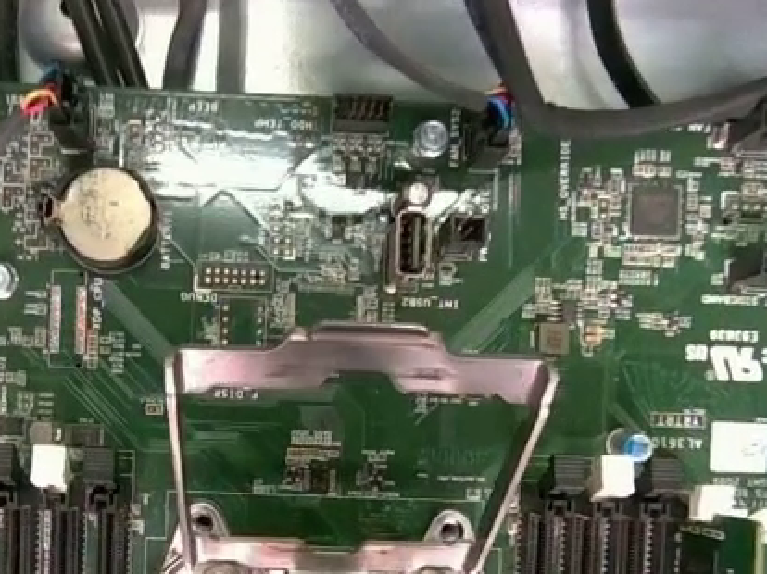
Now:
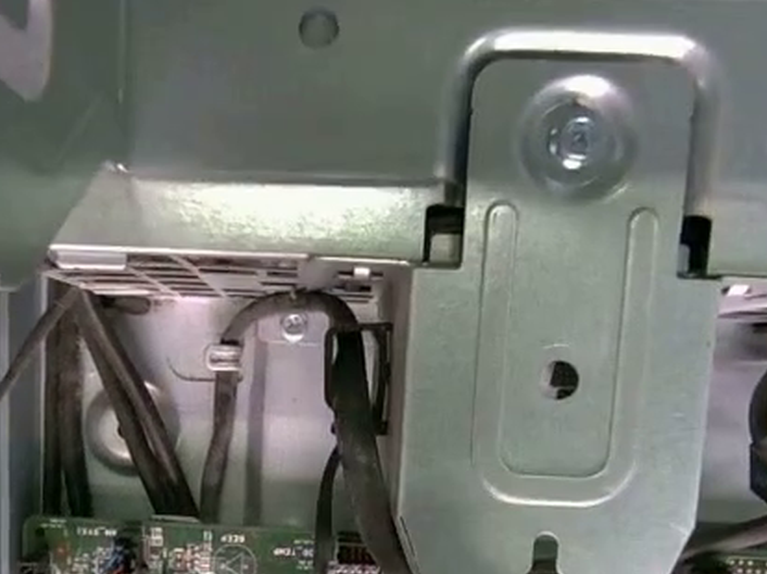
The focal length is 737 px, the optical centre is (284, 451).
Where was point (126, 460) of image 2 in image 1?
[71, 49]
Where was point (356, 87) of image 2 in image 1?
out of view
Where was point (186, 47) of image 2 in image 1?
out of view
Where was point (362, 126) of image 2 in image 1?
out of view
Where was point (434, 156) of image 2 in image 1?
out of view
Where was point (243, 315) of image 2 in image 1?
out of view
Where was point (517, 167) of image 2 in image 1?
out of view
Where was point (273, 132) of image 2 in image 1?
out of view
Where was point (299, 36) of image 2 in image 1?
out of view
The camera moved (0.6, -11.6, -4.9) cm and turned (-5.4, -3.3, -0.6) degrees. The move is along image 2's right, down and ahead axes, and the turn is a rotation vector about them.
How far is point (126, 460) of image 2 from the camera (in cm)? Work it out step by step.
Match in image 1: (71, 49)
Lens distortion: small
Corrected for the turn = (71, 49) rotated by (5.4, 3.3, 0.6) degrees = (110, -41)
Disparity in y = -41 - 460 = -501 px
Pixels from centre = -41 - 451 = -492 px
Depth = (focal length * move down - pixels from centre * move ahead) / disparity = (737 * (-11.6) - (-492) * (-4.9)) / (-501) = (-8549.2 - 2410.8) / (-501) = -10960 / (-501) = 21.9 cm
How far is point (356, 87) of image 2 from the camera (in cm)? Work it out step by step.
Match in image 1: out of view, so can't triangulate
Depth: about 11.2 cm
